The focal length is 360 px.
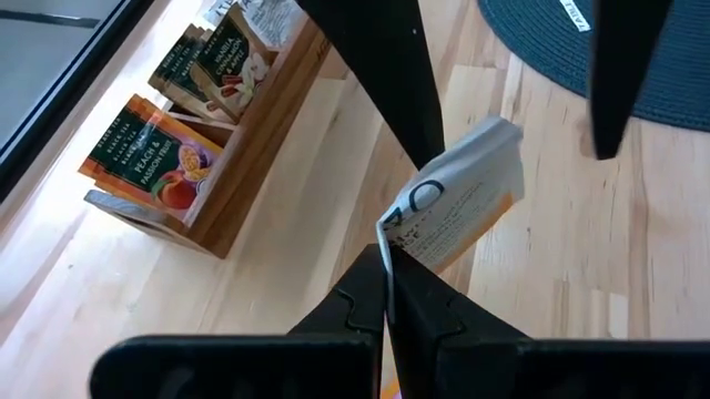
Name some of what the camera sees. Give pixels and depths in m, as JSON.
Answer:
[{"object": "wooden tray", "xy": [261, 122], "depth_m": 0.275}]

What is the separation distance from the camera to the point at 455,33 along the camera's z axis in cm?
33.3

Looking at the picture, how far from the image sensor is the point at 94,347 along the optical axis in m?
0.25

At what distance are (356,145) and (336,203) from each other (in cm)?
5.3

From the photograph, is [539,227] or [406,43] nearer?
[406,43]

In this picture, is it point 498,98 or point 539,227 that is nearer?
point 539,227

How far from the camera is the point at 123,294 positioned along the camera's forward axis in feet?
0.87

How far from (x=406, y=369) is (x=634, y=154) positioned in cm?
25.9

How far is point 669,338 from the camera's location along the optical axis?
0.653ft

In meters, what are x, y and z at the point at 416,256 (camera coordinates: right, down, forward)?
(0.019, 0.017, 0.117)

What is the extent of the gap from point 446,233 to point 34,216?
0.37 metres

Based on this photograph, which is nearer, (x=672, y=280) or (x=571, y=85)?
(x=672, y=280)

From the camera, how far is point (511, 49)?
1.020 ft

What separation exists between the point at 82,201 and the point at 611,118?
377 millimetres

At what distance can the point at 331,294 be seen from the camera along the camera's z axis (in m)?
0.07

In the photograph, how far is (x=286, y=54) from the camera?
290 mm

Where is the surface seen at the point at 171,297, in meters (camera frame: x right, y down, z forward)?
(-0.135, 0.068, 0.258)

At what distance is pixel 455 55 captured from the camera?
0.32 meters
